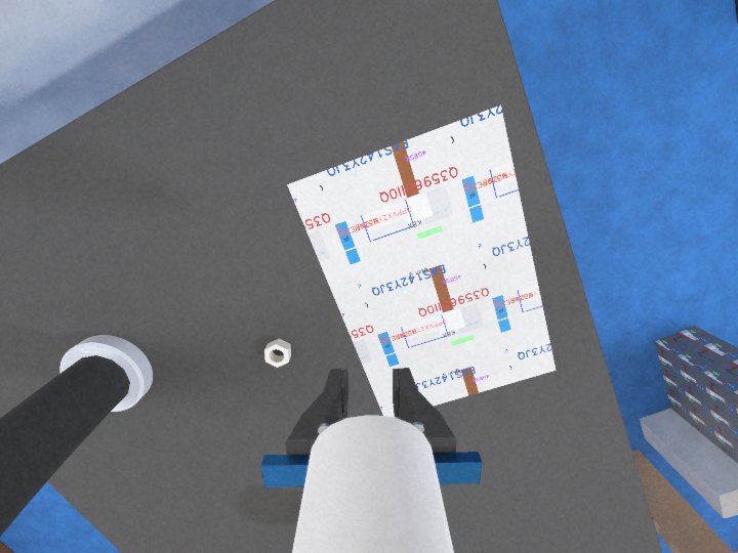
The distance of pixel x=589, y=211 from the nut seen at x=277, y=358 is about 48.3 inches.
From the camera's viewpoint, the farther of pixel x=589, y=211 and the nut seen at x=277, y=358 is pixel x=589, y=211.
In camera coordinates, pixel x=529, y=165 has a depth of 13.1 inches.
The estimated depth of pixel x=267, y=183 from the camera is 13.3 inches.
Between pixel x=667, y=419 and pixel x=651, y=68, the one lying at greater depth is pixel x=667, y=419.
